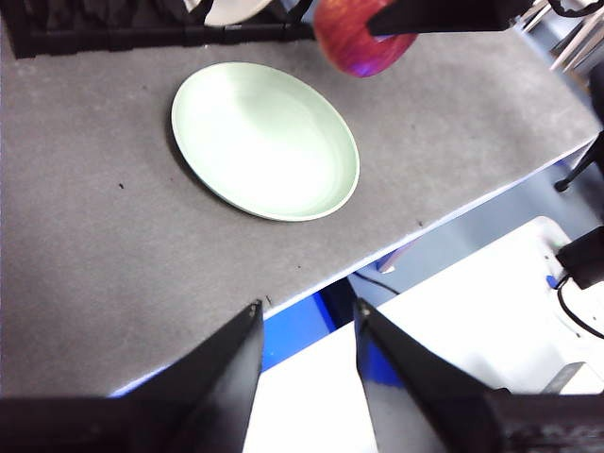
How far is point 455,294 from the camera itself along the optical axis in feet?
1.553

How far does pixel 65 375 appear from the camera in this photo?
288mm

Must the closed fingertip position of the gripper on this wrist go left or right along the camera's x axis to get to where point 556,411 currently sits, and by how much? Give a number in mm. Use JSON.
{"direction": "right", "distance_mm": 31}

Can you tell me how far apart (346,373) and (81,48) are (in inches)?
15.54

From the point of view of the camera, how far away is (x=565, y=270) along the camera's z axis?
0.567m

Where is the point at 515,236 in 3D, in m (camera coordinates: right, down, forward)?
(0.271, 0.012, 0.565)

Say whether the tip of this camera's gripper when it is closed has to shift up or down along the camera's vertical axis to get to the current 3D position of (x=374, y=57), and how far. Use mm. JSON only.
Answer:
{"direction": "up", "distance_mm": 158}

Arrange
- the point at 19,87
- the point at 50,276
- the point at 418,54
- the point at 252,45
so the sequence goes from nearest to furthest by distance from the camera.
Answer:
the point at 50,276, the point at 19,87, the point at 252,45, the point at 418,54

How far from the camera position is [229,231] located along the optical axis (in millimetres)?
392

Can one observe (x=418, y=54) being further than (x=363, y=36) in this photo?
Yes

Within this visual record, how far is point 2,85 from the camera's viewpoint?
368mm

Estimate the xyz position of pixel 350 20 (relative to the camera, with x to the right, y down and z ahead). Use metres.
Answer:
(0.030, -0.152, 0.315)

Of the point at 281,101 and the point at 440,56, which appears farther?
the point at 440,56

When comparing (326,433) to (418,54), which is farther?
(418,54)

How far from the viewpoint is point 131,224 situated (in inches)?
14.06

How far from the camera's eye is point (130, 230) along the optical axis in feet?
1.162

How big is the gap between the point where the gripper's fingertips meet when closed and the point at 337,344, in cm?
26.4

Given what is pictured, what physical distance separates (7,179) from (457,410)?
376 mm

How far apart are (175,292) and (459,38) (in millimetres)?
700

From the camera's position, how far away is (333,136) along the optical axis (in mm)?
493

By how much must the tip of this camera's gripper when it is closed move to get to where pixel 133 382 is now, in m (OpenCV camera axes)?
(-0.123, 0.083, 0.170)

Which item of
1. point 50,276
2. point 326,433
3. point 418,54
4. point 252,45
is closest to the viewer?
point 50,276

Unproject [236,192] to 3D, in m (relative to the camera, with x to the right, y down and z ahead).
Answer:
(-0.069, -0.033, 0.408)

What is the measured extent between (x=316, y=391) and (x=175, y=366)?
0.945 ft

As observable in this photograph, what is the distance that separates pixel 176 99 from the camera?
408 mm

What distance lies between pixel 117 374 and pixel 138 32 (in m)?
0.333

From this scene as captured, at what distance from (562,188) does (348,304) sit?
155.4cm
